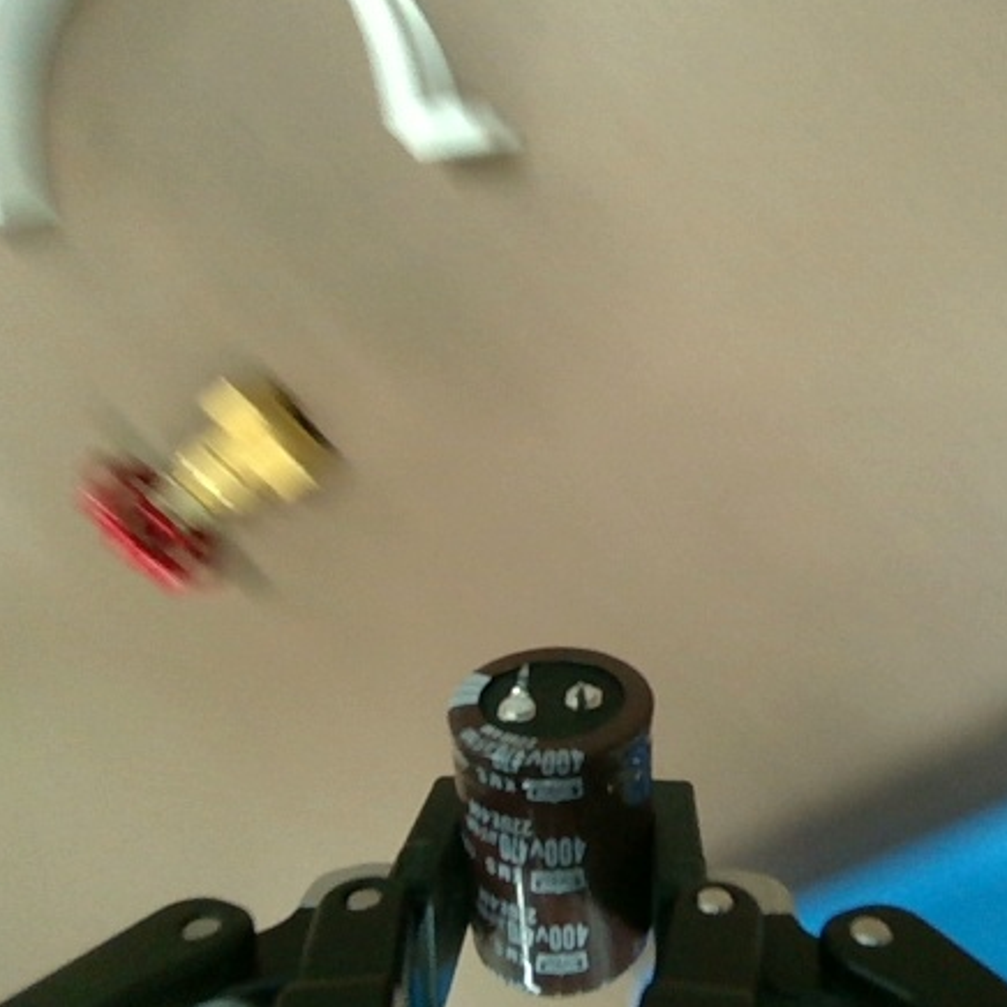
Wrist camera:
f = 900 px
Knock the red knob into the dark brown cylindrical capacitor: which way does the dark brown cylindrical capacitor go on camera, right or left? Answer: Right.
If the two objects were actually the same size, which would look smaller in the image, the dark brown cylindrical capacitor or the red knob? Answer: The red knob.
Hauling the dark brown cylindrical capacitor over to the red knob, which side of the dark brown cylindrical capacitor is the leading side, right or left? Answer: Left.
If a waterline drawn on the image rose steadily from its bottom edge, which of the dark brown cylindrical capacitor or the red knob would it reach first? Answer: The dark brown cylindrical capacitor.
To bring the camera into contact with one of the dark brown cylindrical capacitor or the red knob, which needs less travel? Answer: The dark brown cylindrical capacitor.
